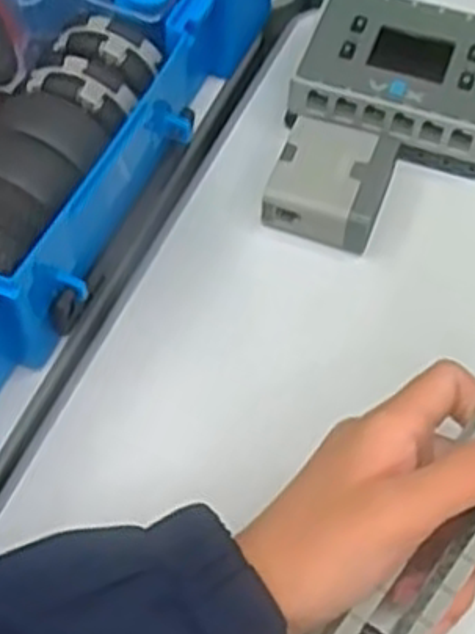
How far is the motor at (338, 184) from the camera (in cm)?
44.3
